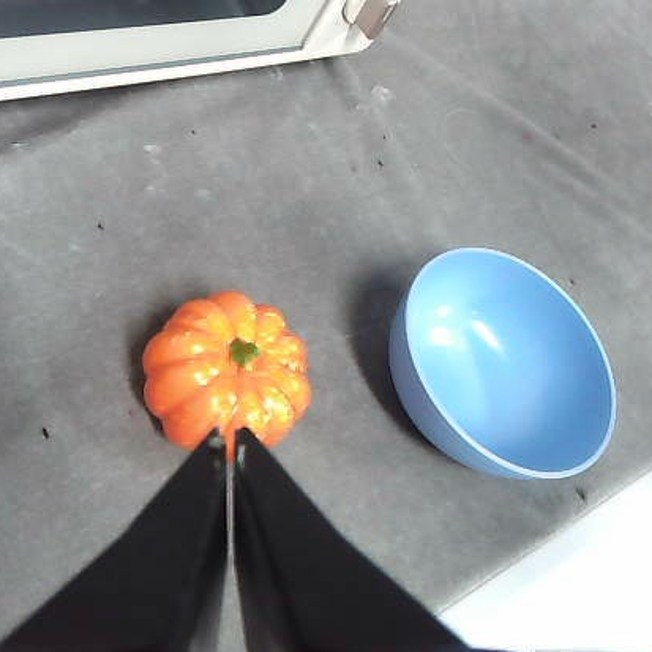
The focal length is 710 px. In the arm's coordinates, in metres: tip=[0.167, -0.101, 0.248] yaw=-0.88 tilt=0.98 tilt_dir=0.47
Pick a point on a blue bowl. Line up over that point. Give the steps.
Blue bowl: pixel (501, 376)
Spot straight below the gripper: (70, 636)
Error right in the picture ≈ 0.249 m
Error up in the picture ≈ 0.156 m
Picture right, in the arm's axes = (cos(yaw), sin(yaw)) = (cos(-0.88), sin(-0.88)) = (0.637, -0.771)
Picture up, in the arm's axes = (-sin(yaw), cos(yaw)) = (0.771, 0.637)
Move = error right * picture right + error up * picture up = 0.249 * (0.637, -0.771) + 0.156 * (0.771, 0.637) = (0.279, -0.093) m
Goal = tip + move = (0.167, -0.101) + (0.279, -0.093) = (0.446, -0.194) m
Distance to move = sqrt(0.279^2 + (-0.093)^2) = 0.294 m
Already lined up (within 0.02 m)? 0.294 >= 0.02, so no
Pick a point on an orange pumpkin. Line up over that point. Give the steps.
Orange pumpkin: pixel (224, 365)
Spot straight below the gripper: (70, 636)
Error right in the picture ≈ 0.054 m
Error up in the picture ≈ 0.112 m
Picture right, in the arm's axes = (cos(yaw), sin(yaw)) = (cos(-0.88), sin(-0.88)) = (0.637, -0.771)
Picture up, in the arm's axes = (-sin(yaw), cos(yaw)) = (0.771, 0.637)
Move = error right * picture right + error up * picture up = 0.054 * (0.637, -0.771) + 0.112 * (0.771, 0.637) = (0.121, 0.030) m
Goal = tip + move = (0.167, -0.101) + (0.121, 0.030) = (0.288, -0.071) m
Distance to move = sqrt(0.121^2 + 0.030^2) = 0.125 m
Already lined up (within 0.02 m)? 0.125 >= 0.02, so no
